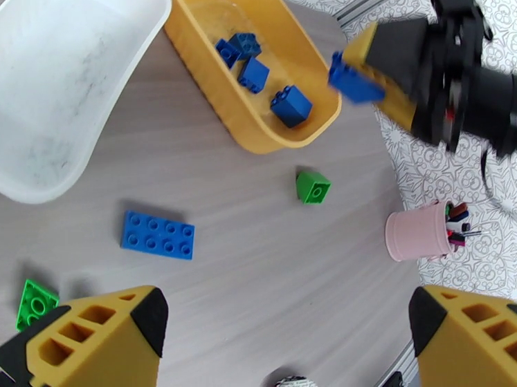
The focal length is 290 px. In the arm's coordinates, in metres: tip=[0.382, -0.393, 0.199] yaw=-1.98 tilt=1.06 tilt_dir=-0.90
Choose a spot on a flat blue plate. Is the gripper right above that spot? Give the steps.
Flat blue plate: at (157, 235)
Going straight down, the gripper lands at: (143, 288)
Gap right in the image ≈ 0.003 m
Gap up in the image ≈ 0.047 m
Image right, in the arm's axes = (cos(yaw), sin(yaw)) = (cos(-1.98), sin(-1.98)) = (-0.398, -0.917)
Image up, in the arm's axes = (-sin(yaw), cos(yaw)) = (0.917, -0.398)
Move = gap right * image right + gap up * image up = 0.003 * (-0.398, -0.917) + 0.047 * (0.917, -0.398) = (0.042, -0.021) m
Target = tip + move = (0.382, -0.393) + (0.042, -0.021) = (0.424, -0.414) m
Distance to move = sqrt(0.042^2 + (-0.021)^2) = 0.047 m
Lined up (within 0.02 m)? 0.047 >= 0.02, so no
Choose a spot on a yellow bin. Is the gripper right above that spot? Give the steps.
Yellow bin: at (207, 71)
Going straight down, the gripper lands at: (143, 288)
Gap right in the image ≈ 0.017 m
Gap up in the image ≈ 0.205 m
Image right, in the arm's axes = (cos(yaw), sin(yaw)) = (cos(-1.98), sin(-1.98)) = (-0.398, -0.917)
Image up, in the arm's axes = (-sin(yaw), cos(yaw)) = (0.917, -0.398)
Move = gap right * image right + gap up * image up = 0.017 * (-0.398, -0.917) + 0.205 * (0.917, -0.398) = (0.181, -0.097) m
Target = tip + move = (0.382, -0.393) + (0.181, -0.097) = (0.563, -0.490) m
Distance to move = sqrt(0.181^2 + (-0.097)^2) = 0.205 m
Lined up (within 0.02 m)? 0.205 >= 0.02, so no
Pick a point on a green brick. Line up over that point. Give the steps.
Green brick: at (313, 187)
Going straight down, the gripper lands at: (143, 288)
Gap right in the image ≈ 0.182 m
Gap up in the image ≈ 0.129 m
Image right, in the arm's axes = (cos(yaw), sin(yaw)) = (cos(-1.98), sin(-1.98)) = (-0.398, -0.917)
Image up, in the arm's axes = (-sin(yaw), cos(yaw)) = (0.917, -0.398)
Move = gap right * image right + gap up * image up = 0.182 * (-0.398, -0.917) + 0.129 * (0.917, -0.398) = (0.046, -0.218) m
Target = tip + move = (0.382, -0.393) + (0.046, -0.218) = (0.428, -0.611) m
Distance to move = sqrt(0.046^2 + (-0.218)^2) = 0.223 m
Lined up already (within 0.02 m)? 0.223 >= 0.02, so no
